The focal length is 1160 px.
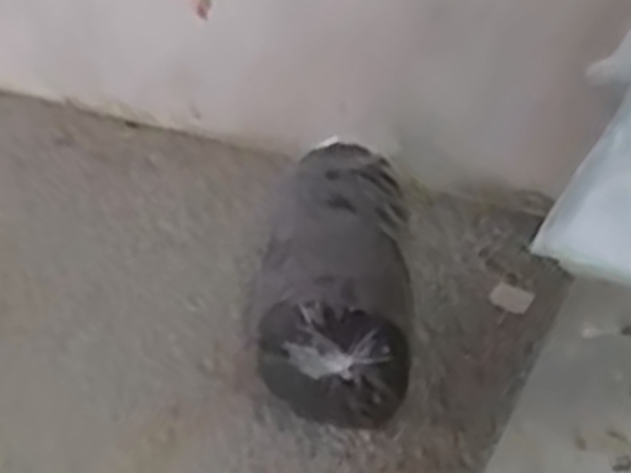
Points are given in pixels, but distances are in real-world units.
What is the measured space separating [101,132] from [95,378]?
0.62 meters

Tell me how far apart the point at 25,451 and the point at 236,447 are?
0.29 metres

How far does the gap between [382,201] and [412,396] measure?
279 mm

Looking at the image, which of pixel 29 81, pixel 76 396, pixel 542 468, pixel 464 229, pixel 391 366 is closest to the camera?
pixel 542 468

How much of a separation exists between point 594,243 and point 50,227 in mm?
1348

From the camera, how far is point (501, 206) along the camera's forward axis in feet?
6.07

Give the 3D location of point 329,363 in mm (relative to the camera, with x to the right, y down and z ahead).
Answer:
(18, 161, 1473)

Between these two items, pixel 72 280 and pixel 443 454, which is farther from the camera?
pixel 72 280

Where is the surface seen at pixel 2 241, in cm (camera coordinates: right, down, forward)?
(-51.7, 1.0, 197.5)

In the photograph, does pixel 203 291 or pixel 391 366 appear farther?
pixel 203 291

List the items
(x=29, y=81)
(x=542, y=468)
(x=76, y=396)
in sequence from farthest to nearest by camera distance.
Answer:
(x=29, y=81)
(x=76, y=396)
(x=542, y=468)

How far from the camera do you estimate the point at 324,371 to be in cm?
148.0

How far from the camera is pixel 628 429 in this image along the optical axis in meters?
0.69

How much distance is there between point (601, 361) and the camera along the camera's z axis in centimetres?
74.0

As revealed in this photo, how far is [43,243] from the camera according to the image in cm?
195.9

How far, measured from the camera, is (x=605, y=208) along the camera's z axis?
0.85m

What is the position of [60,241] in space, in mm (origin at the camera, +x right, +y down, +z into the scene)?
(-419, 10, 1957)

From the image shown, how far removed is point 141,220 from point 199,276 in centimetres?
19.9

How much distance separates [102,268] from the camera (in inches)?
74.17

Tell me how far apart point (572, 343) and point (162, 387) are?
3.227ft

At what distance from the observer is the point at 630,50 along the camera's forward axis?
109.3 cm

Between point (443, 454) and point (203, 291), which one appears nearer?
point (443, 454)

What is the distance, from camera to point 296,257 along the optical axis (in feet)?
5.24
